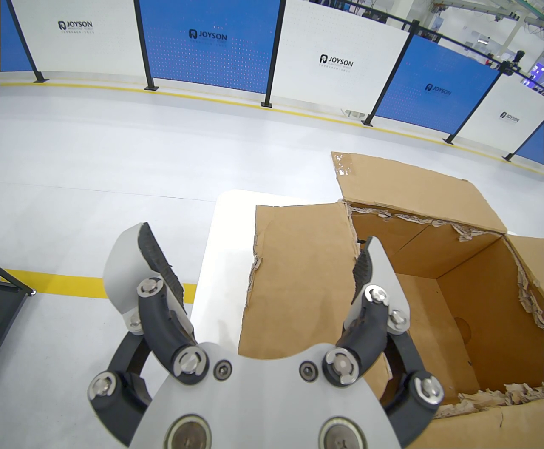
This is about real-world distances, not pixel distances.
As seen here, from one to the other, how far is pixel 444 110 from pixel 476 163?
37.71 inches

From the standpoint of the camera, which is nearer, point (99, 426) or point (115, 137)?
point (99, 426)

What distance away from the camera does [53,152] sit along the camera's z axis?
137.0cm

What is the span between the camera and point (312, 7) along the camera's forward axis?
6.075 feet

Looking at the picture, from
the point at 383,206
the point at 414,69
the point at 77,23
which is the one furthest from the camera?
the point at 414,69

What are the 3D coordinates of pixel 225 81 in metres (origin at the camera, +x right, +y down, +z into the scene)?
(-0.446, -1.750, 2.343)

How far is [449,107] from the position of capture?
254.8 cm

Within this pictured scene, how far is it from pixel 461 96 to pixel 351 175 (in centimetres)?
367.3

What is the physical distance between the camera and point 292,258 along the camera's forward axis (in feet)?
0.59

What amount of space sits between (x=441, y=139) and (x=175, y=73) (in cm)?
391.1

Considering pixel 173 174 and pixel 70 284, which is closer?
pixel 70 284

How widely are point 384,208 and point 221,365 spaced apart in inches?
11.88

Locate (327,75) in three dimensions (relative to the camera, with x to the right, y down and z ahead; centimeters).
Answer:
(75.4, -181.3, 231.8)

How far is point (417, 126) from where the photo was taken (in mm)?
2780

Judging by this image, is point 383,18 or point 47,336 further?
point 383,18

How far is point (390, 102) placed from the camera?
252.8 centimetres

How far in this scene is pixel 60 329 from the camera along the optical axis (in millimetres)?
779

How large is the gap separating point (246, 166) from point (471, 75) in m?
3.12

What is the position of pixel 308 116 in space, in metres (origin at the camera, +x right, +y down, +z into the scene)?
(0.584, -1.451, 2.586)

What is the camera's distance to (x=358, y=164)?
32.9cm

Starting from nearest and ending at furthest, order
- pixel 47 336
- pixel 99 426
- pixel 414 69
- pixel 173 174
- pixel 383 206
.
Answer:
pixel 383 206 → pixel 99 426 → pixel 47 336 → pixel 173 174 → pixel 414 69

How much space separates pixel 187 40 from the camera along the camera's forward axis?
202.8 centimetres

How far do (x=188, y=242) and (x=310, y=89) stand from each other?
2.42 metres
